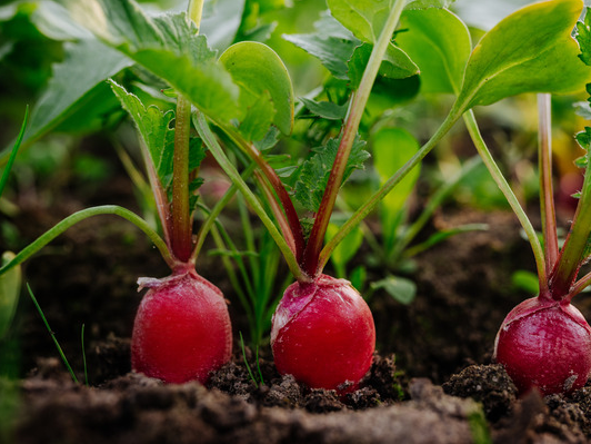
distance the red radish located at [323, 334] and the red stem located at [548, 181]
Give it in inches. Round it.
3
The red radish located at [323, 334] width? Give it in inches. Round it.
1
